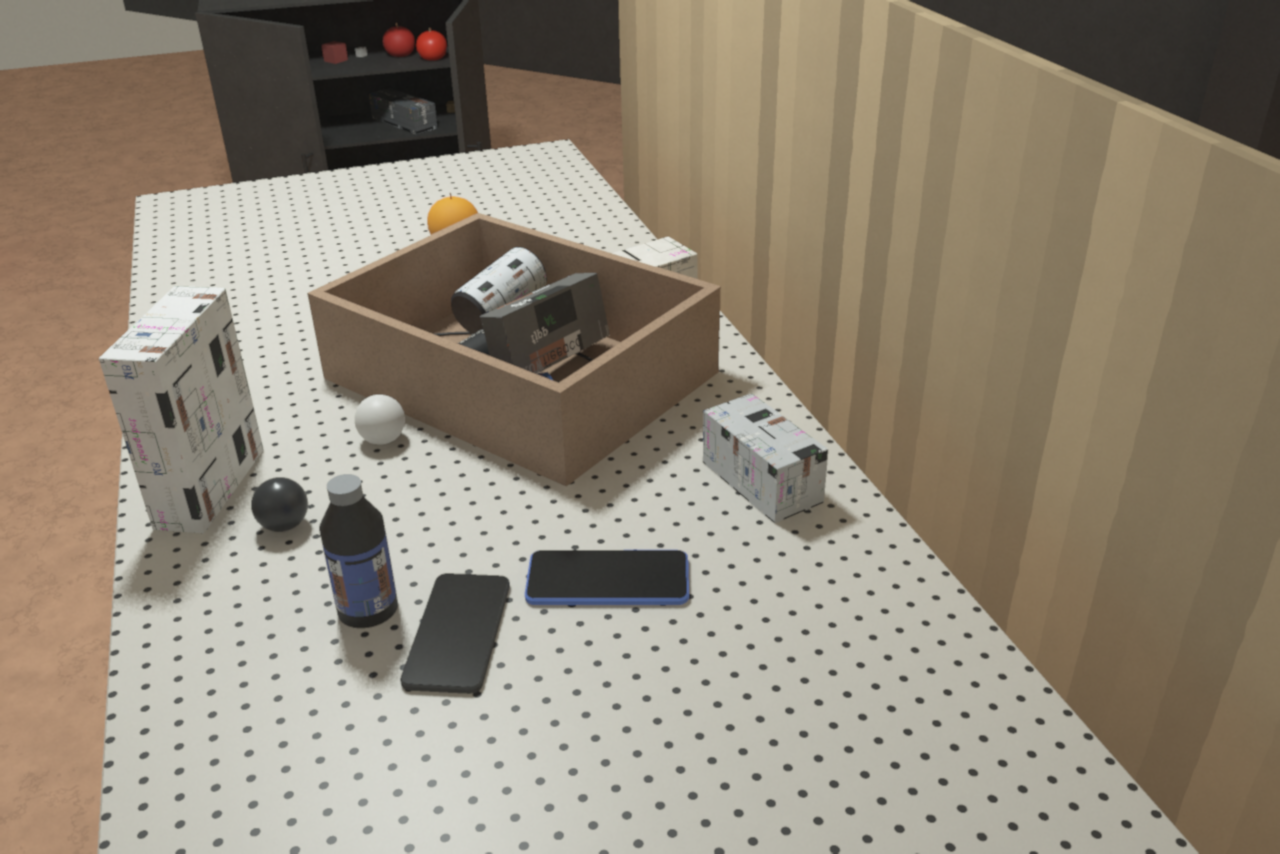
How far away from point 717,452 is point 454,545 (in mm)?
299

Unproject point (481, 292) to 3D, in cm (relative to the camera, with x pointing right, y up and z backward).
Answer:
(-19.9, 16.9, -144.7)

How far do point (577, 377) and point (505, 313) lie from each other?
178 millimetres

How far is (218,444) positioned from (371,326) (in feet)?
0.747

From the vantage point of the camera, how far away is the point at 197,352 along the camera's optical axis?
116.1 cm

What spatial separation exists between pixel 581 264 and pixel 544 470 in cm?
34.8

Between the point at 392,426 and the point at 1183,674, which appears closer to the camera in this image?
the point at 1183,674

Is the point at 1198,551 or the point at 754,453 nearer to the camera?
the point at 1198,551

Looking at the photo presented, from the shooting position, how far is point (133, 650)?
1.054m

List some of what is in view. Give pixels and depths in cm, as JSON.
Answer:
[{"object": "ball", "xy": [279, 504], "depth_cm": 116.2}, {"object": "box", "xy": [764, 457], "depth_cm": 117.3}]

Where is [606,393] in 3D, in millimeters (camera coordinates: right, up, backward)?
(-37, 37, -1261)

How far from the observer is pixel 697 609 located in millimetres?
1087

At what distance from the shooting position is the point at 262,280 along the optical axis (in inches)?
66.91

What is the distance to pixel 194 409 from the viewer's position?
3.811 feet

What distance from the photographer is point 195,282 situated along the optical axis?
66.84 inches

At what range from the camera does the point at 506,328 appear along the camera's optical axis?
1.341 m

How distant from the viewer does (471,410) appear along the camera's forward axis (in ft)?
4.258

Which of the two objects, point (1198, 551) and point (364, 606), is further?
point (364, 606)
